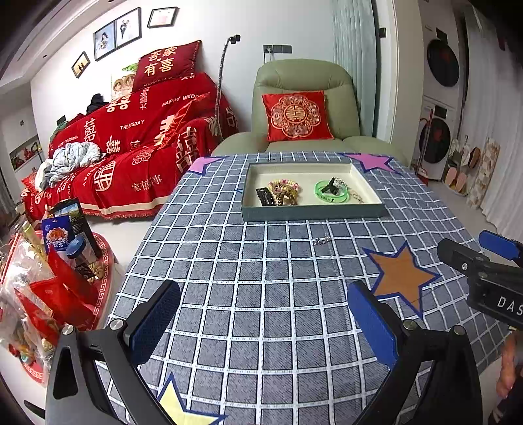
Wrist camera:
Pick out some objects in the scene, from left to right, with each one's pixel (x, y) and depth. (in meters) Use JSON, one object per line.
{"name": "red covered sofa", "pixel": [149, 137], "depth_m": 1.424}
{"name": "red cushion", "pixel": [202, 106], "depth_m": 1.068}
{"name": "black hair clip", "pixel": [266, 198], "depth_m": 0.433}
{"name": "beaded bracelet", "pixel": [276, 186], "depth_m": 0.455}
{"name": "green armchair", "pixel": [280, 76], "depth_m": 1.169}
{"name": "beaded bracelet", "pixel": [291, 195], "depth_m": 0.427}
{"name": "red cushion", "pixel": [300, 115], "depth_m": 1.101}
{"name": "green shallow box", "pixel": [307, 174], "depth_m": 0.531}
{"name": "black hair clip", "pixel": [330, 187], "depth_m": 0.438}
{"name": "green ring", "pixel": [344, 195], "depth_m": 0.419}

